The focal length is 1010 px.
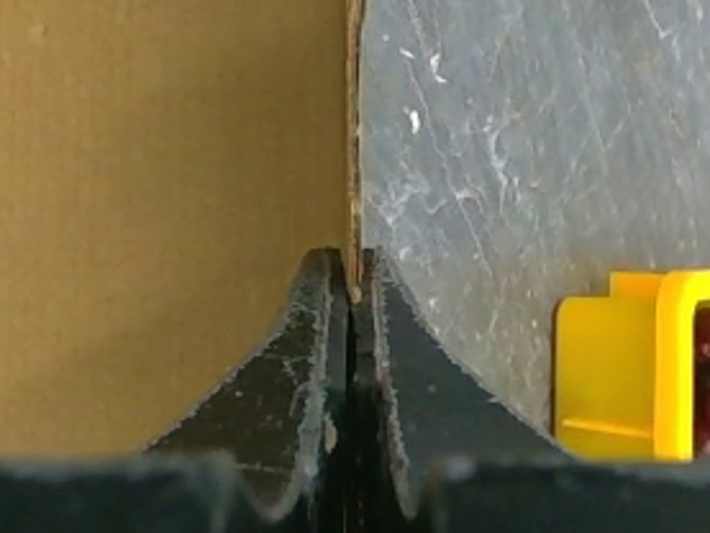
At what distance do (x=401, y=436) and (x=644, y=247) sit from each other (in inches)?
17.81

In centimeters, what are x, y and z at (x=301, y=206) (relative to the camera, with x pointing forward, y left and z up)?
(17.5, 0.9, 1.1)

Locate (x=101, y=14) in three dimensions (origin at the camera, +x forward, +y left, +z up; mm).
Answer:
(190, 49, 49)

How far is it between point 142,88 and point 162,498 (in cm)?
16.2

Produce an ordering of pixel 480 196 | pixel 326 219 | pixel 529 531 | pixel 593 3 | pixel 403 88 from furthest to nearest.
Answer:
pixel 593 3
pixel 480 196
pixel 403 88
pixel 326 219
pixel 529 531

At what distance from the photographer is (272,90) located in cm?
17.7

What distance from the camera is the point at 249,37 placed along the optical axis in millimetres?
178

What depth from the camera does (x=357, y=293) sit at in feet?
0.42

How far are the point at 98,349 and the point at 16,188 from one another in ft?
0.12

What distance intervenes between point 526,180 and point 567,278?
0.187ft

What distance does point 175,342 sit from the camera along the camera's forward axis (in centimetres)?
18.8

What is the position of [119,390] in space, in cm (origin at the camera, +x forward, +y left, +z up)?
(19.3, 4.4, -2.3)

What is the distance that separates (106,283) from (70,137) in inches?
1.15

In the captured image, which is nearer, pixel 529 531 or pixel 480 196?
pixel 529 531

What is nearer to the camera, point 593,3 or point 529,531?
point 529,531

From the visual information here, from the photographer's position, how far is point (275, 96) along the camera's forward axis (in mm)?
177

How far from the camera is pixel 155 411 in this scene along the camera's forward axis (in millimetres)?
191

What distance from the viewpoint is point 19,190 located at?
7.79 inches

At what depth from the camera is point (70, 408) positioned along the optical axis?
0.645ft

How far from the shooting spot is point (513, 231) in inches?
15.84

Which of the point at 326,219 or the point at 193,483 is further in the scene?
the point at 326,219

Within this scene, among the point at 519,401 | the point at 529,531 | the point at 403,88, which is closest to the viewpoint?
the point at 529,531

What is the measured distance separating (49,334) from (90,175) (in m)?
0.03
